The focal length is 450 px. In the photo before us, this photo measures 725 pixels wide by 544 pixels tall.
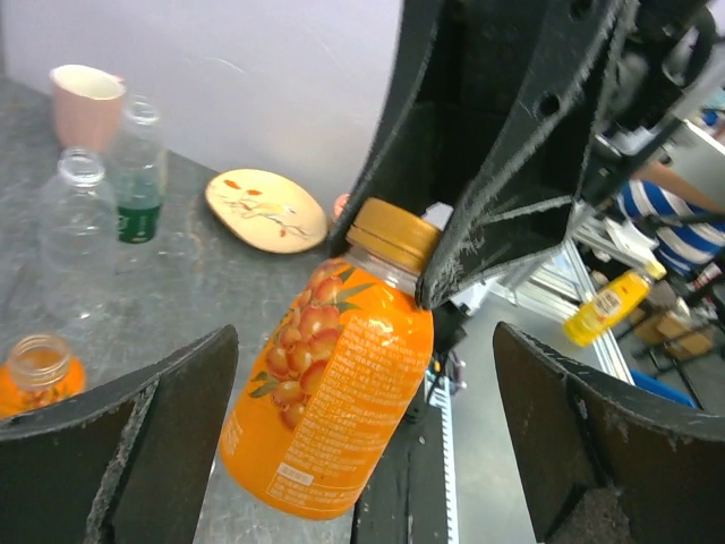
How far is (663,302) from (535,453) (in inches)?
77.03

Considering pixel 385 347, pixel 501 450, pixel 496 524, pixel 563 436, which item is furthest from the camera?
pixel 501 450

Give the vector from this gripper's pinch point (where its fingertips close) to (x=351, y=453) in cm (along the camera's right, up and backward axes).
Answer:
(-0.4, -4.3, -0.2)

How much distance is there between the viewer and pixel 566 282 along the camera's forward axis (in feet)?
3.541

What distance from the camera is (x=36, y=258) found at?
1.686ft

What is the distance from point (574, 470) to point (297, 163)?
2.561 ft

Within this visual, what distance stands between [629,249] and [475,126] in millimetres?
1333

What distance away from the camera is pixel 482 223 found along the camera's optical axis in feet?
0.528

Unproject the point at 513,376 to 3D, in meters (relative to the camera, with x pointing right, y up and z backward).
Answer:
(0.042, -0.030, -0.127)

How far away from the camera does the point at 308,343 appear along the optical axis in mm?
150

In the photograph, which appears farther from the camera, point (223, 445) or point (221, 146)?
point (221, 146)

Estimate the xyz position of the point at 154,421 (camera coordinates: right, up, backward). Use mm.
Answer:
(-45, -31, -91)

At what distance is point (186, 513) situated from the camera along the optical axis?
107 mm

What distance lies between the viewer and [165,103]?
755 millimetres

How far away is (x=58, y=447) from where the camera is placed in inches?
2.49

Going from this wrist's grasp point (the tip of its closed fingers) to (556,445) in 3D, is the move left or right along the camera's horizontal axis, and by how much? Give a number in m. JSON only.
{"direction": "right", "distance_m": 0.043}

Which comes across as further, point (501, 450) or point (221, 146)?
point (221, 146)

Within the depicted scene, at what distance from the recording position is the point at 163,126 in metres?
0.780

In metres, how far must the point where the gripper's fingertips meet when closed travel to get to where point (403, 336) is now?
0.014

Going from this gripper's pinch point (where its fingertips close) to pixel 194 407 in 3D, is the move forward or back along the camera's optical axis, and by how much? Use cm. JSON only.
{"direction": "back", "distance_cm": 3.8}

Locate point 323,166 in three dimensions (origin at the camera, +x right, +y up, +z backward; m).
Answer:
(-0.084, 0.196, -0.812)

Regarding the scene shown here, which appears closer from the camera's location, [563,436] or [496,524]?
[563,436]

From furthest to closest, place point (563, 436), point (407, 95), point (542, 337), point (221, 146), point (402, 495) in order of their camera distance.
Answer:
point (542, 337) → point (221, 146) → point (402, 495) → point (407, 95) → point (563, 436)

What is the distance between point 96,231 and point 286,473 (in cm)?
36.3

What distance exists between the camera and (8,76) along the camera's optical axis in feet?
2.430

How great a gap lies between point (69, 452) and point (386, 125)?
0.160 meters

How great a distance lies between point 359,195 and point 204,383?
3.79 inches
